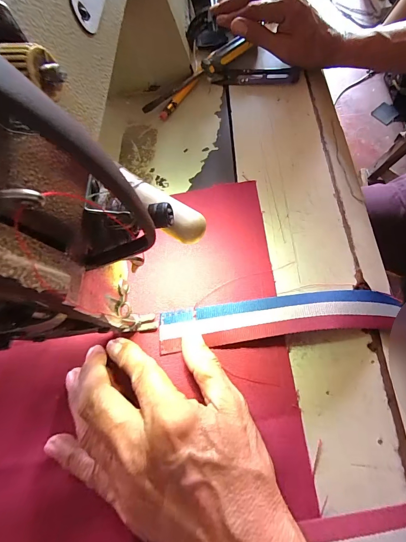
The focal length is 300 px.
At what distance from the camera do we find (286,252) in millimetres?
257

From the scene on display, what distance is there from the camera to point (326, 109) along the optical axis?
0.948 feet

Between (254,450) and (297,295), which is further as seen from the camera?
(297,295)

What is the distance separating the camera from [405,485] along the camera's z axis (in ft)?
0.686

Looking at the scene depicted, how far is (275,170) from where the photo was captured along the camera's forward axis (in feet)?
0.905

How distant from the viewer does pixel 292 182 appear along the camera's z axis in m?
0.269

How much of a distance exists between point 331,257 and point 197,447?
0.155 m

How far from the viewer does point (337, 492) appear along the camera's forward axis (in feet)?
0.713

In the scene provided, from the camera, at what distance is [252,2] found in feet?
0.828

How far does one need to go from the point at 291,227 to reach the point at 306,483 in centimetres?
17.2

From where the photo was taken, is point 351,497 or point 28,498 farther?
point 28,498

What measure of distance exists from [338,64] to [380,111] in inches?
42.13

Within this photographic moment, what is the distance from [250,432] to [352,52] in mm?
372

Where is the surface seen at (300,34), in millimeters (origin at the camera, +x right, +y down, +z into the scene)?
(103, -253, 258)

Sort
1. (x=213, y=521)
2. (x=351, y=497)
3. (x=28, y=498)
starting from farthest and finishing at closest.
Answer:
(x=28, y=498), (x=351, y=497), (x=213, y=521)

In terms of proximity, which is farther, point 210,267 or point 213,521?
point 210,267

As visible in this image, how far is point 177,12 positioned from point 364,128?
1.103m

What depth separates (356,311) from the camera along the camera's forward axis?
0.228m

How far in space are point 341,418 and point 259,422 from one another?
0.056m

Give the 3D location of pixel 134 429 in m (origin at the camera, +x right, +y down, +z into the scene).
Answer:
(-0.033, 0.082, 0.212)

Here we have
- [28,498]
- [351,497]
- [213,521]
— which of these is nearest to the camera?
[213,521]

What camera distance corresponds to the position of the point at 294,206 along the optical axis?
263mm

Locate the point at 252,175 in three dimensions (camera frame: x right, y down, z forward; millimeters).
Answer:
(50, -95, 279)
